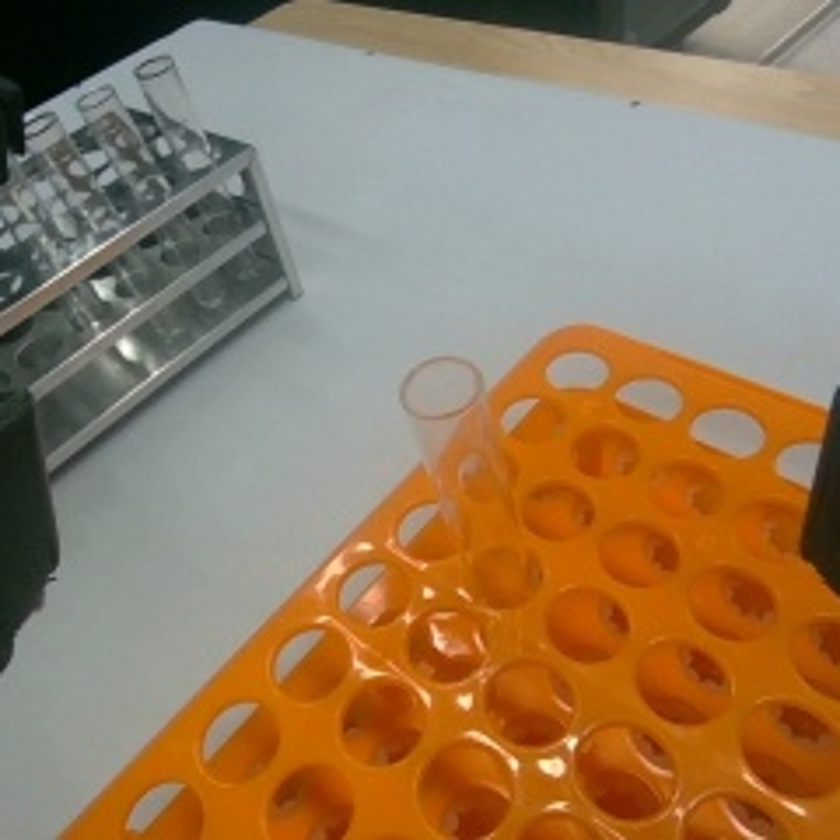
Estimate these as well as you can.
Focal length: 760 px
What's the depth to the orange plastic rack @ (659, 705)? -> 15.9 centimetres
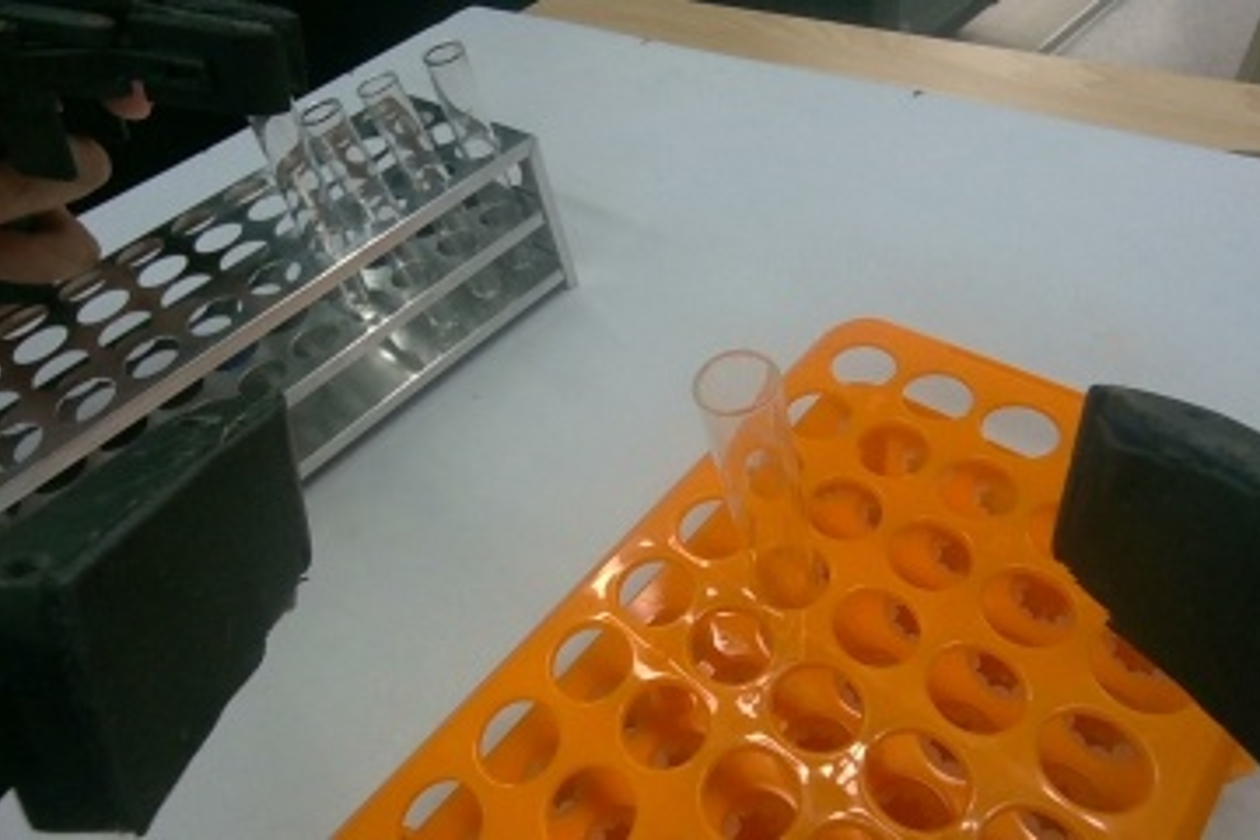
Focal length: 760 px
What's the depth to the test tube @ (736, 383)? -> 13.3 centimetres
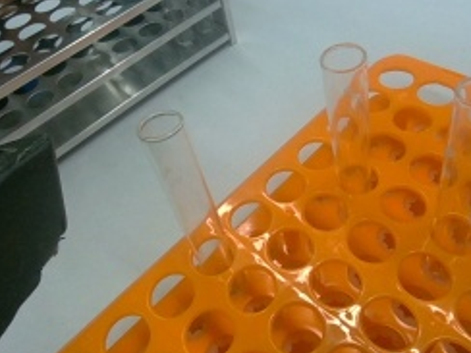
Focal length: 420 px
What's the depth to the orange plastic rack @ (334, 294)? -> 15.6 centimetres
